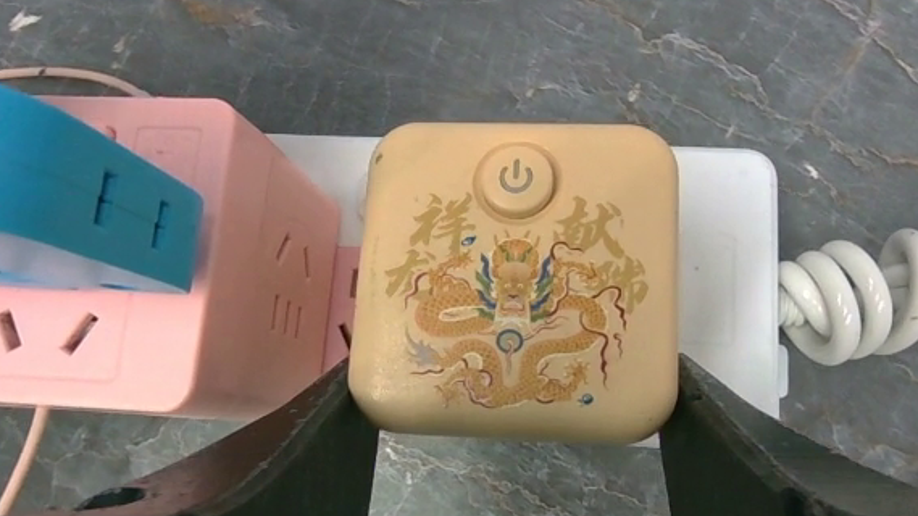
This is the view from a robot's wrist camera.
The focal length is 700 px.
Would 'it's to the right of the white power strip @ column 728, row 179' be a correct hint for locating the pink adapter @ column 210, row 350 in this photo? no
Does a rightward nudge carry the pink adapter @ column 210, row 350 toward the centre or away from the centre of the image? toward the centre
Using the usual image convention with the origin at the top-left corner, which has a smaller row index: the white power strip @ column 728, row 179 or the pink adapter @ column 210, row 350? the white power strip
If someone crossed the white power strip @ column 728, row 179 over to the gripper's opposite side, would it move right or left as seen by the camera? left
Sorting by position in the frame with the highest in the image listed first, which of the white power strip @ column 728, row 179 or the pink adapter @ column 210, row 350 comes first? the white power strip
